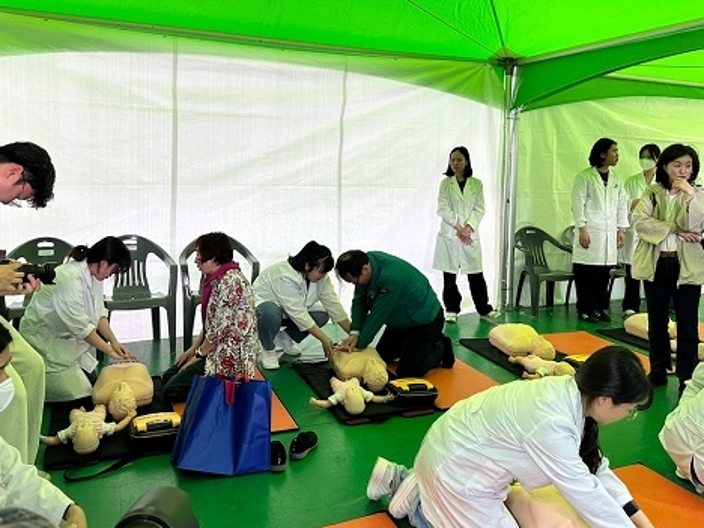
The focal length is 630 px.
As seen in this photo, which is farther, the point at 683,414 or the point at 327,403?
the point at 327,403

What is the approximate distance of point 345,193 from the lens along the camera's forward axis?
5293mm

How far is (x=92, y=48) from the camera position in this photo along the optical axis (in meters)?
4.44

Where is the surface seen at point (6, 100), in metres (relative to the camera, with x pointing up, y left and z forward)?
(1.09, 2.29, 4.25)

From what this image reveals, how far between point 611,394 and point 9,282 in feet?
6.50

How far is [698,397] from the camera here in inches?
99.7

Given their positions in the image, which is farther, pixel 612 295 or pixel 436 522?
pixel 612 295

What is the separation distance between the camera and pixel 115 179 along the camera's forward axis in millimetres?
4591

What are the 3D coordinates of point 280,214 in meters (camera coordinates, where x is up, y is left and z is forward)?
(0.40, 0.58, 5.10)

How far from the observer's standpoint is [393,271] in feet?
12.7

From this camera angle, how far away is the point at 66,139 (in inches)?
174

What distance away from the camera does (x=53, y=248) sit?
4459mm

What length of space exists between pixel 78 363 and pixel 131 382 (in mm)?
465

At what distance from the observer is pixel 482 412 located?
78.8 inches

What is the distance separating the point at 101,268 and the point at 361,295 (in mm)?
1538

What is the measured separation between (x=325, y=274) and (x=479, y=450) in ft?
7.67

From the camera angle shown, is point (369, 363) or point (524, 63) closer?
point (369, 363)

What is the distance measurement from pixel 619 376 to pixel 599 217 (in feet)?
13.3

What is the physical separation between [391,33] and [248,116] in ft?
4.20

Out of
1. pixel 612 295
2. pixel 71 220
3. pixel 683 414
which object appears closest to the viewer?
pixel 683 414

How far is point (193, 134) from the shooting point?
4.76 m

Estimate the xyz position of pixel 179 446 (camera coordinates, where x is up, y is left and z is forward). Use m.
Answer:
(-0.79, 0.74, 2.74)

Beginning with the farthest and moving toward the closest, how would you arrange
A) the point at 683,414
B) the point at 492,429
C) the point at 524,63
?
the point at 524,63
the point at 683,414
the point at 492,429
